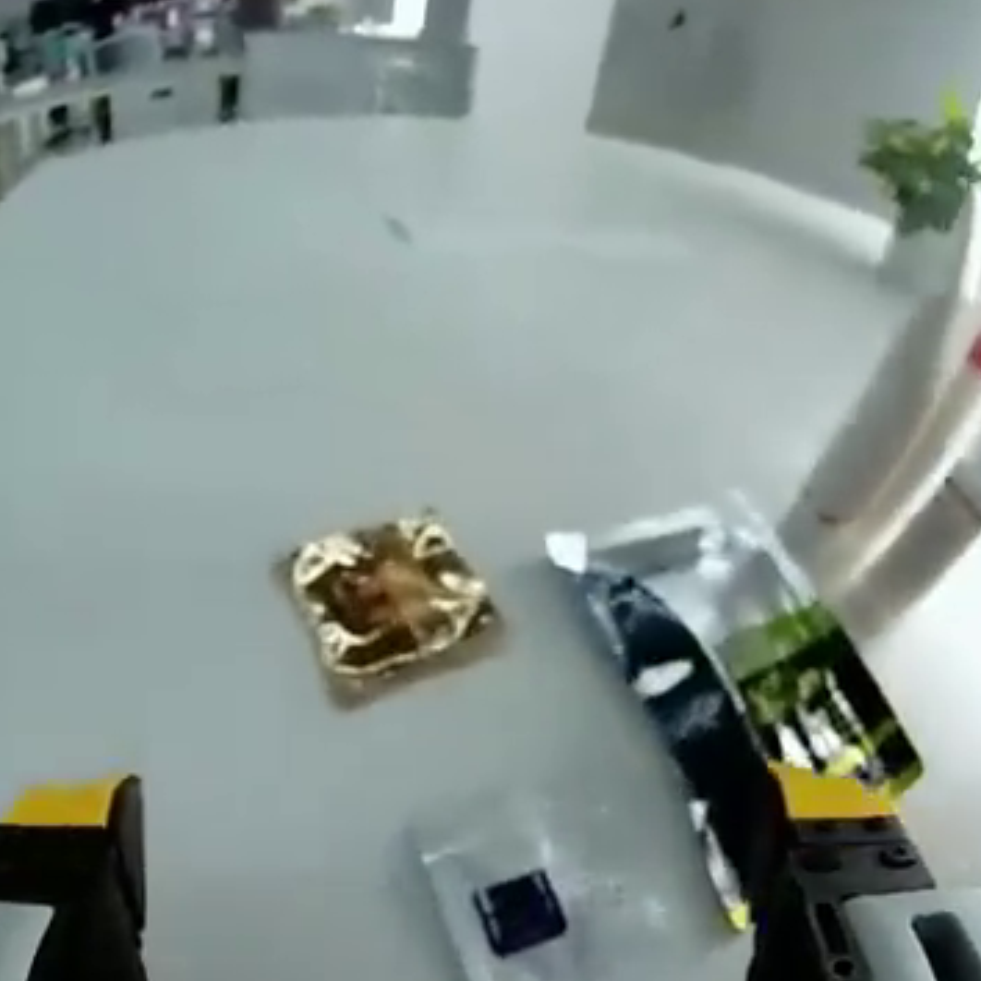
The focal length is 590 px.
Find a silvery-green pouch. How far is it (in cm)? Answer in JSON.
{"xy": [744, 655], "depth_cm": 19.6}
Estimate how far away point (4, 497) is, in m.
0.216
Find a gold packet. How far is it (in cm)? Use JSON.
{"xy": [386, 605], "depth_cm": 20.3}
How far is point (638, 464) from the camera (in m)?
0.268
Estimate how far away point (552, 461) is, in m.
0.262
